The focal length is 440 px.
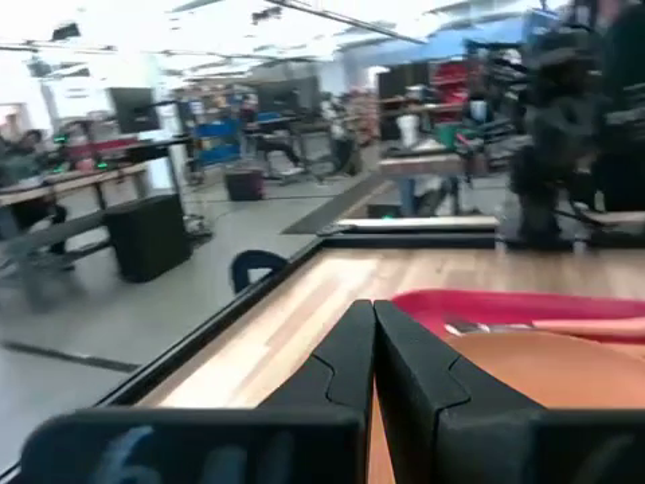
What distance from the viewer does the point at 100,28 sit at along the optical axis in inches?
198.57

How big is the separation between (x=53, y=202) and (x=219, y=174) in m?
2.57

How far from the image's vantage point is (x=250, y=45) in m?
5.45

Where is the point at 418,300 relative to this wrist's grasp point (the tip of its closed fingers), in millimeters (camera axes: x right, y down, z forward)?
(102, 50, 411)

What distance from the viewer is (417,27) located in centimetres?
514.9

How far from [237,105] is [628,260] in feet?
18.12

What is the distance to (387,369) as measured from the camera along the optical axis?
85mm

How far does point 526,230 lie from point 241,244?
11.820 ft

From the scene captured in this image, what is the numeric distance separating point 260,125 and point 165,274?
2.75 m

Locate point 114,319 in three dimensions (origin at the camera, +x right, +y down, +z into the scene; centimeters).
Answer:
(-136.4, 50.9, 288.9)

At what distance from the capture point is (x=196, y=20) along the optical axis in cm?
534.5

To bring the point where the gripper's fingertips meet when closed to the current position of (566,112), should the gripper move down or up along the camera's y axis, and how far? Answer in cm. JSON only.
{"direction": "up", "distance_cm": 16.2}

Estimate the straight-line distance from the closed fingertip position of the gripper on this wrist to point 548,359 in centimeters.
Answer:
31.9

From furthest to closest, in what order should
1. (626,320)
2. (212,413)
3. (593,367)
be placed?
1. (626,320)
2. (593,367)
3. (212,413)

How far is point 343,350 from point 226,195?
599.6 cm

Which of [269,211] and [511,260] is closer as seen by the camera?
[511,260]

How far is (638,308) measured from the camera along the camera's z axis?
414 mm

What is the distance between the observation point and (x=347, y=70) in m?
5.37

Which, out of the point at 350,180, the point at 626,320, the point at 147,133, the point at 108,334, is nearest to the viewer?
the point at 626,320

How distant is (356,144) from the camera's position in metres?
5.56

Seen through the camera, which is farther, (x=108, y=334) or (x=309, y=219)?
(x=309, y=219)

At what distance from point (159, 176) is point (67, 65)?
5.765 feet

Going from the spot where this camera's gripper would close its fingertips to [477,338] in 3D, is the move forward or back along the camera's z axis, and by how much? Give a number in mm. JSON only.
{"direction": "forward", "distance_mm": 278}

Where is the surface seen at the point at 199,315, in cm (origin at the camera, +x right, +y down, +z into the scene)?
(-77.6, 46.4, 277.3)

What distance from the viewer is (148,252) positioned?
347.0 cm

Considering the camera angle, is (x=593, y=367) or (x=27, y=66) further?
(x=27, y=66)

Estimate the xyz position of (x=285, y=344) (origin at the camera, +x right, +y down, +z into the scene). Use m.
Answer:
(-0.042, 0.118, 0.499)
